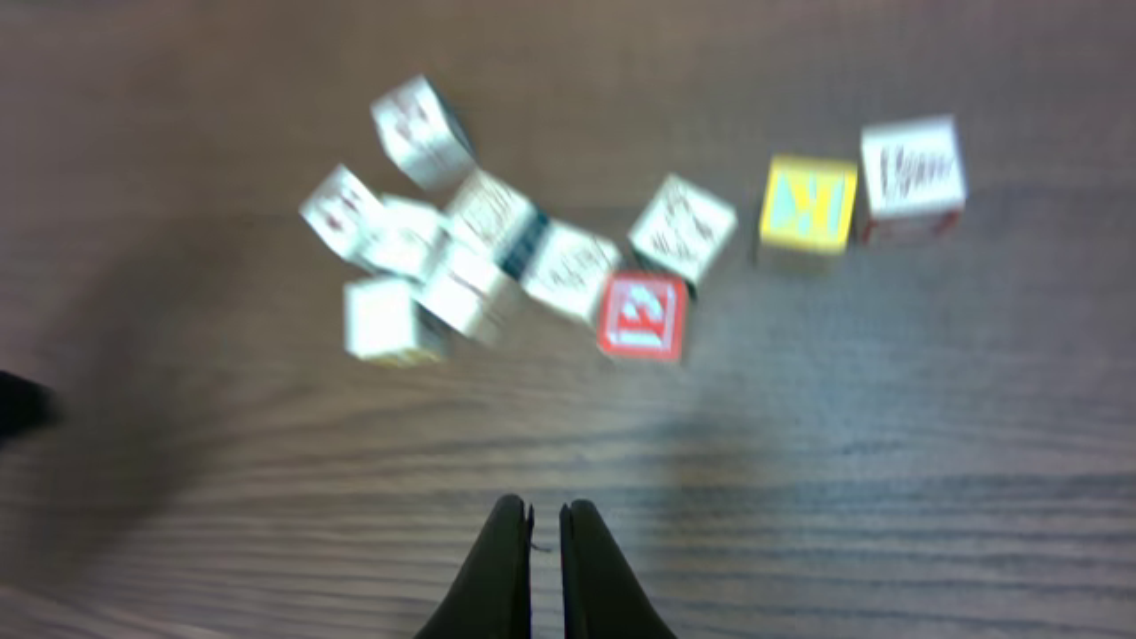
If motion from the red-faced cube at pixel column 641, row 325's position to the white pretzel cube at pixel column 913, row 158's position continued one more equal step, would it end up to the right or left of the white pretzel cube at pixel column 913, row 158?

right

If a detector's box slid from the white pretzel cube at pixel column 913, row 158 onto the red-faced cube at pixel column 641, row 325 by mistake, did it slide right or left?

left

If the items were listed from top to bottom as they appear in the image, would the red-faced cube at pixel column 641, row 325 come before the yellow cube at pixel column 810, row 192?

no

